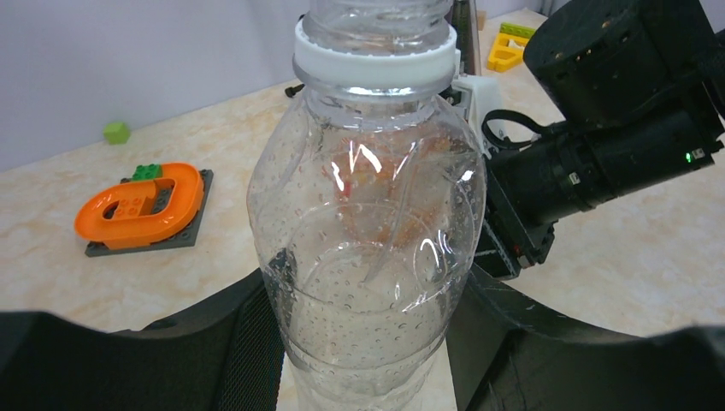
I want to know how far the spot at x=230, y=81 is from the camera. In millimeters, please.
The spot at x=230, y=81 appears at a camera distance of 646 millimeters.

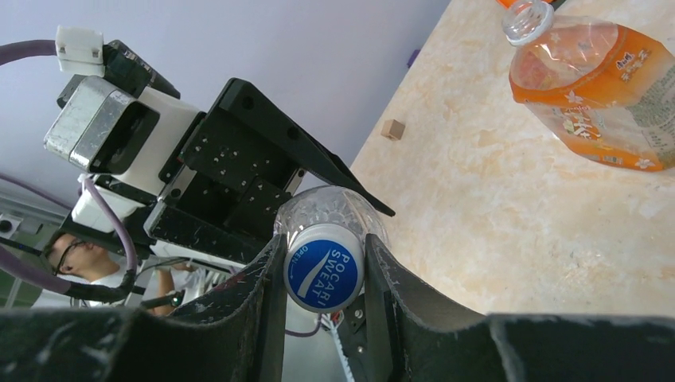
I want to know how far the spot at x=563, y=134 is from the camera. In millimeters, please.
The spot at x=563, y=134 appears at a camera distance of 329 millimeters.

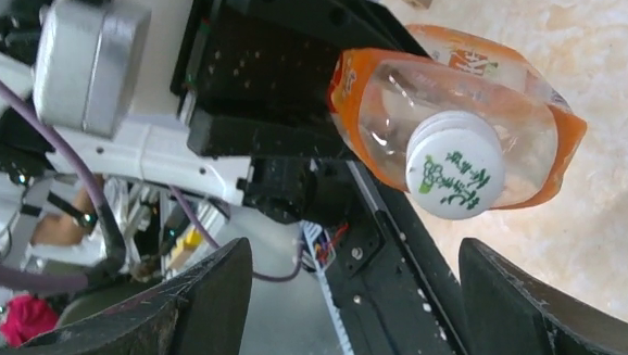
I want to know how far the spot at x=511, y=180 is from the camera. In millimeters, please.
The spot at x=511, y=180 appears at a camera distance of 173 millimeters.

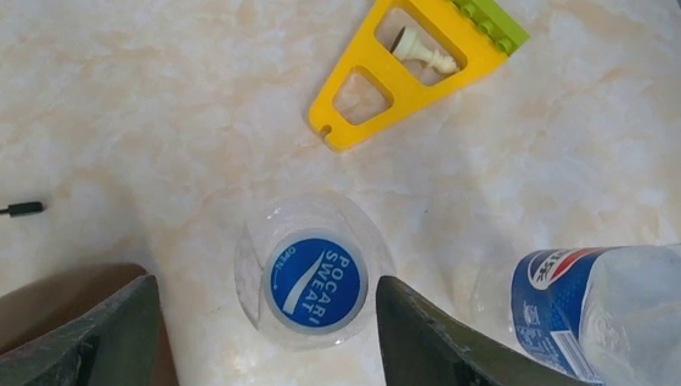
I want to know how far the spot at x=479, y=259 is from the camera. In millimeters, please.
The spot at x=479, y=259 appears at a camera distance of 361 millimeters.

